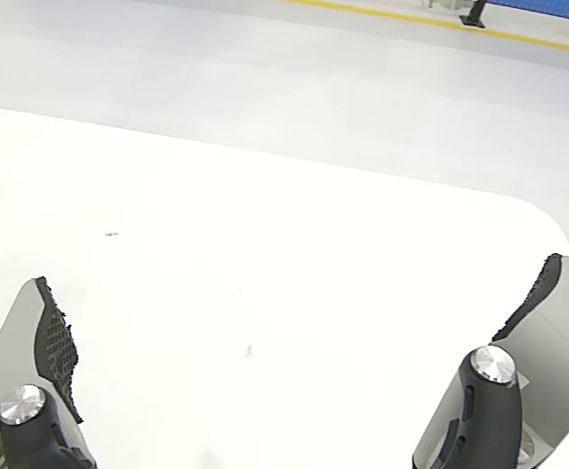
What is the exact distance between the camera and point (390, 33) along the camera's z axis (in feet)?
7.676

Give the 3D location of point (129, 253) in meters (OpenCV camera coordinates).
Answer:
(-0.134, 0.017, 0.366)

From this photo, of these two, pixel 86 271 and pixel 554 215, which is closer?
pixel 86 271

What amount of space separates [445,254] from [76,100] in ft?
5.404

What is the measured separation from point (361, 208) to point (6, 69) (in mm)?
1903

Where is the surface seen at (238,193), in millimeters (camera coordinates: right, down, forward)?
(-51, -38, 425)

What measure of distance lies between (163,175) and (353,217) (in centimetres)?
19.0

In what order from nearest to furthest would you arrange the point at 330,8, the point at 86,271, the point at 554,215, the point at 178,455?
the point at 178,455
the point at 86,271
the point at 554,215
the point at 330,8

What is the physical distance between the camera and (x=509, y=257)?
40.6 cm

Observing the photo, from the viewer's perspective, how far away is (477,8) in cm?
249.5

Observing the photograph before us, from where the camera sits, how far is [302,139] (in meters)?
1.607

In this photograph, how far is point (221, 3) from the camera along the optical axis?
2.383m

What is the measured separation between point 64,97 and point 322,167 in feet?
5.091

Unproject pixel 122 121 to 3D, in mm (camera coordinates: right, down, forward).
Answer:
(-604, -406, 1589)

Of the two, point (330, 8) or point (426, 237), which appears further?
point (330, 8)

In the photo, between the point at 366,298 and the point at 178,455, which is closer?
the point at 178,455

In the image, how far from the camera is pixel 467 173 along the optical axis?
62.32 inches

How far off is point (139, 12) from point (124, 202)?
7.230ft

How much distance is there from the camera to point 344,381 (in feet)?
1.016

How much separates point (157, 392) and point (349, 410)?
13.1cm

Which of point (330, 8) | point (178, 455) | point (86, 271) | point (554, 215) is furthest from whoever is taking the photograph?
point (330, 8)

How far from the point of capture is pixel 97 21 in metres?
2.102

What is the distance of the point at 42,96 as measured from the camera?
5.388ft
